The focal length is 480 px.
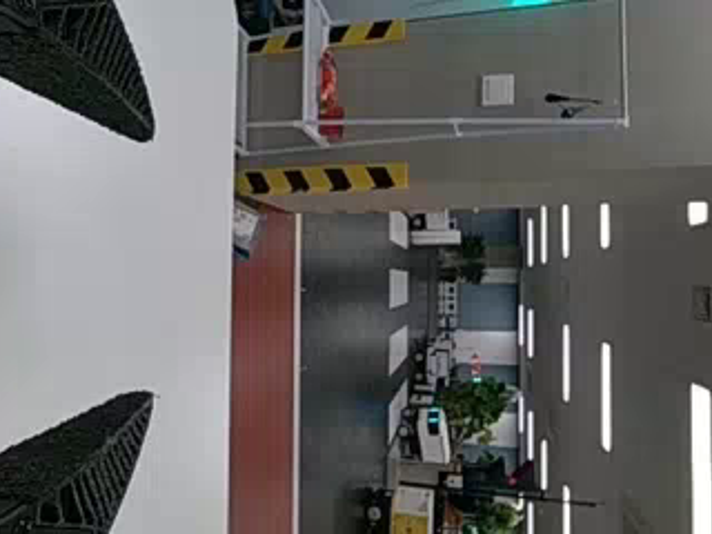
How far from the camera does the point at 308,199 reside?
2.390 metres

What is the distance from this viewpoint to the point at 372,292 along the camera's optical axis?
18.176 ft

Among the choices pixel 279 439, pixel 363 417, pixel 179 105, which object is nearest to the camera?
pixel 179 105

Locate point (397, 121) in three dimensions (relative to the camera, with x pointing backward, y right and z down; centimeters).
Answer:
(-171.1, 14.5, -51.8)

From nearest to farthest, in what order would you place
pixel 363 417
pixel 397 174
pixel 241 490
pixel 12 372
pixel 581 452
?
pixel 12 372, pixel 397 174, pixel 241 490, pixel 363 417, pixel 581 452

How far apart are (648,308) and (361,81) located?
3897 mm

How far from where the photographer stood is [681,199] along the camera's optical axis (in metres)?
2.345

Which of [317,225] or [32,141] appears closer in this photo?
[32,141]

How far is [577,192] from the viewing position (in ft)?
7.365

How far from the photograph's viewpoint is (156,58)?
367 millimetres

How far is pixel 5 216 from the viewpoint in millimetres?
247

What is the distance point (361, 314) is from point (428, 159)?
10.461 ft

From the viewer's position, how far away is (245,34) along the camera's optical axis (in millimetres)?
2134

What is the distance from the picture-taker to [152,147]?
1.194ft

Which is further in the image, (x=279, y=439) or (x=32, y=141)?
(x=279, y=439)

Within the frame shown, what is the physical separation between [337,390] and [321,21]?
9.849 feet

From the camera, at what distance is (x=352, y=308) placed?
4684mm

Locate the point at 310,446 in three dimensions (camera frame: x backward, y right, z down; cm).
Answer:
(-347.2, -33.1, 129.4)

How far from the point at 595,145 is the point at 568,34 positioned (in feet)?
1.504

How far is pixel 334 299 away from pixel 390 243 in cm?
289.7

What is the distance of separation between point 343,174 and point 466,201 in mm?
714

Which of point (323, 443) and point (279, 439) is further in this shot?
point (323, 443)

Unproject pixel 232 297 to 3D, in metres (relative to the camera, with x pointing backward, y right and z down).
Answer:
(-2.350, -0.605, 0.147)
